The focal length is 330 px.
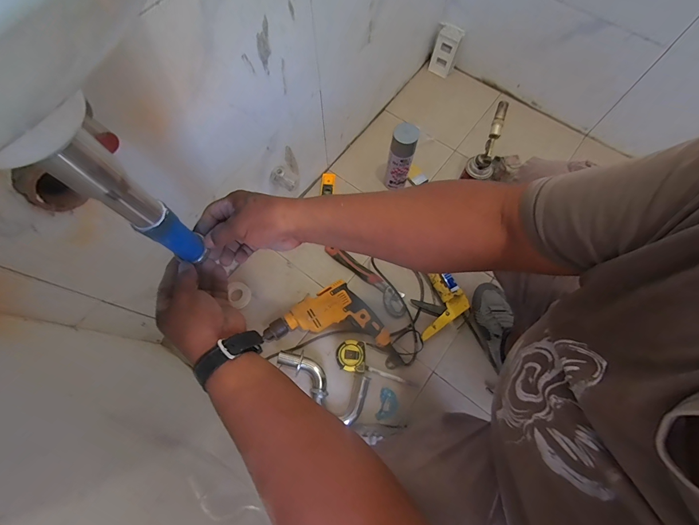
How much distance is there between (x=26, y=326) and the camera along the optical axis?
1.440 feet

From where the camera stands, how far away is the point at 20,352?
384mm

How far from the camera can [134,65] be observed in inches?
15.10

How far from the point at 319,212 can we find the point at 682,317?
0.983 ft

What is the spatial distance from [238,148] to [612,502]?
2.187 feet

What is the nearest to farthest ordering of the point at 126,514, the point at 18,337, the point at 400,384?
the point at 126,514
the point at 18,337
the point at 400,384

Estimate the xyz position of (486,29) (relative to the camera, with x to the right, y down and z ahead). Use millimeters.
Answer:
(419, -715, 999)

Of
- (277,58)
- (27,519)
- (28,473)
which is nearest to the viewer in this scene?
(27,519)

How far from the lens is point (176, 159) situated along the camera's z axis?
1.669 feet

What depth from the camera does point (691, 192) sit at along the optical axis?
19.1 cm

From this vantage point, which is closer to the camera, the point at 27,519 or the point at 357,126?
the point at 27,519

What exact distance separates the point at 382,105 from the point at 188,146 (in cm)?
70.0

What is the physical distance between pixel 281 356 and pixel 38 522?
544 mm

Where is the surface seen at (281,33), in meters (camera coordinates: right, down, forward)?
(-0.114, -0.384, 0.546)

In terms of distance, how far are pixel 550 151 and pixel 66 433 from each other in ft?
4.51

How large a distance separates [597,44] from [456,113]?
15.01 inches

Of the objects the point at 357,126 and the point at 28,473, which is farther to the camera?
the point at 357,126

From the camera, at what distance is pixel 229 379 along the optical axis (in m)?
0.31

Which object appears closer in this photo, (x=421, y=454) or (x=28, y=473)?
(x=28, y=473)

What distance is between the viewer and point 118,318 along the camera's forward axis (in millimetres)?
608

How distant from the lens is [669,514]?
0.16 meters

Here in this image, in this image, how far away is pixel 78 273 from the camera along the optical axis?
1.647ft

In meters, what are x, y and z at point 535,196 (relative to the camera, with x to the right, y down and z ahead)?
(0.166, -0.058, 0.289)
